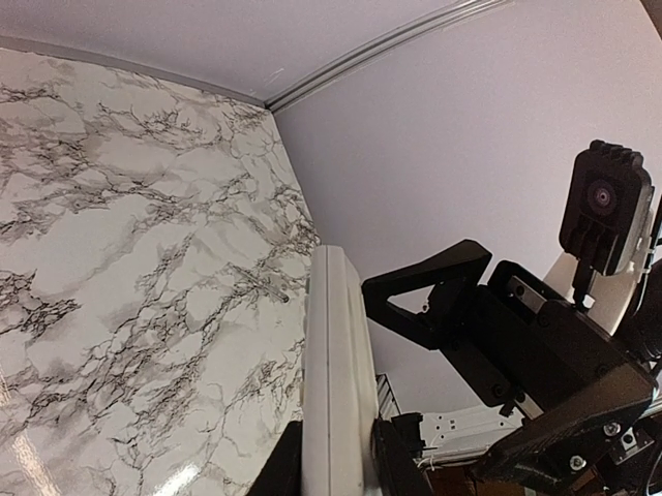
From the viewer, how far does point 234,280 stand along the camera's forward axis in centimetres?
49.6

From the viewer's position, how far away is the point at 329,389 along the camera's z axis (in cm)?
8.6

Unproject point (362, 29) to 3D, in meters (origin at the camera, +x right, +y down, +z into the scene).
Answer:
(0.052, -0.470, 0.623)

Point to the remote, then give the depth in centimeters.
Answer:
(336, 351), 9.7 centimeters

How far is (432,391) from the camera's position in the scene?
788 mm

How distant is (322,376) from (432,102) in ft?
2.374

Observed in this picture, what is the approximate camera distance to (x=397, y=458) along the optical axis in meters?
0.070

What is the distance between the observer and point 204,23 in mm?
434

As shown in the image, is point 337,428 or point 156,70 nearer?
point 337,428

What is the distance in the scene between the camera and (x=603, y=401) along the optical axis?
89mm

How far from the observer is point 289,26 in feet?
1.750

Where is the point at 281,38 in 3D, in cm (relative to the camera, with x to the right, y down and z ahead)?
(-10.4, -40.5, 56.2)

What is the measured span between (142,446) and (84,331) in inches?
5.11

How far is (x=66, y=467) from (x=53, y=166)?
30.0 centimetres

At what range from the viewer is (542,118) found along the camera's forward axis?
0.598 metres

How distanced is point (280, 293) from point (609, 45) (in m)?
0.863

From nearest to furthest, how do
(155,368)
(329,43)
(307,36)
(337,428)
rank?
(337,428) < (155,368) < (307,36) < (329,43)

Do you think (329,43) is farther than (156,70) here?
Yes
